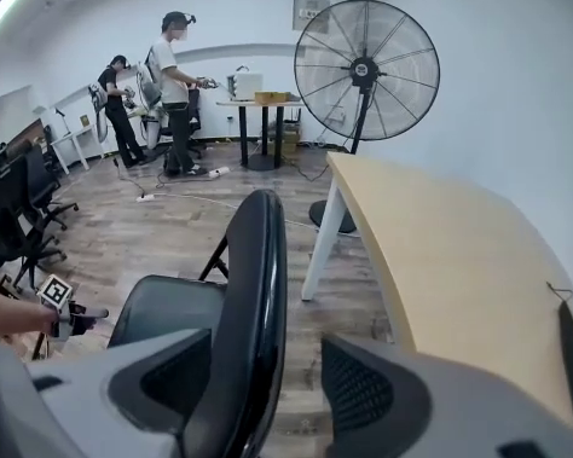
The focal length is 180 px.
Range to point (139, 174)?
approximately 1995mm

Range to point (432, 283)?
approximately 212mm

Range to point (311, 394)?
approximately 632mm

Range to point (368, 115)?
approximately 994mm

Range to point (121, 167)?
approximately 2207mm

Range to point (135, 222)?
approximately 1314mm

